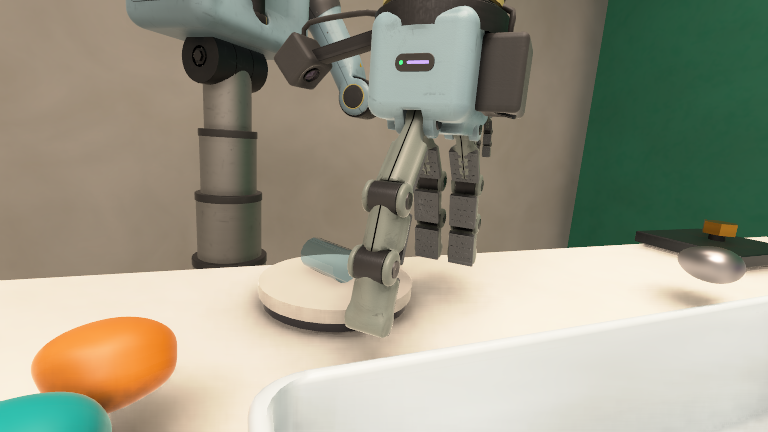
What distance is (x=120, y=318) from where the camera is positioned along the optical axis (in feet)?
0.40

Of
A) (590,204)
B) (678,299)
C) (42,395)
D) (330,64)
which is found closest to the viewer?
(42,395)

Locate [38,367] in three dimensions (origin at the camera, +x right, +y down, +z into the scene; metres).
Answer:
(-0.096, 0.042, 0.102)

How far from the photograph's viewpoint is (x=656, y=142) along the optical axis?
1763mm

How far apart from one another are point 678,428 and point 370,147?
183.8cm

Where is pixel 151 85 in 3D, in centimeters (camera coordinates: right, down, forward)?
(-95.3, -53.5, 151.8)

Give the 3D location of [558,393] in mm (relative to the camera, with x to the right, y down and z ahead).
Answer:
(47, 48, 101)

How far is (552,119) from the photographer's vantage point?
90.28 inches

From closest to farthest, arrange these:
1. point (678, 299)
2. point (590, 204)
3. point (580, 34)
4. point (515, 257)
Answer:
point (678, 299) → point (515, 257) → point (590, 204) → point (580, 34)

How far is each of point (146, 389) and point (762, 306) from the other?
0.21 m

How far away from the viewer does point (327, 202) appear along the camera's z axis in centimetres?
188.5

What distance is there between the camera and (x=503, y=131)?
2181 millimetres

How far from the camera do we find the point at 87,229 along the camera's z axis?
1539 millimetres

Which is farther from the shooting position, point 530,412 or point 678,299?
point 678,299

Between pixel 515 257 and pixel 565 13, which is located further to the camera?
pixel 565 13

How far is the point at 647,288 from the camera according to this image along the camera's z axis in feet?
1.02

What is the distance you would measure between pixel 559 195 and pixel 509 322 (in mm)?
2466

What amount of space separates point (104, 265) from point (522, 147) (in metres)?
2.24

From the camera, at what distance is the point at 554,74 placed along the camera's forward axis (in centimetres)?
222.9

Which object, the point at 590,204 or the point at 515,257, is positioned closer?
the point at 515,257

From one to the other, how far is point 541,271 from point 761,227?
66.27 inches

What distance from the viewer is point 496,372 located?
91 mm

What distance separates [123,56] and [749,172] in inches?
98.37
